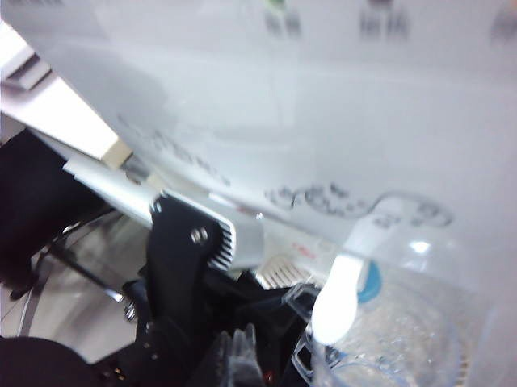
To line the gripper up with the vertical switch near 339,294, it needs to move 44 millimeters to the right.
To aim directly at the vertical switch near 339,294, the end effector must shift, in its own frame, down.
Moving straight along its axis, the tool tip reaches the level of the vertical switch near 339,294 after 62 millimeters.
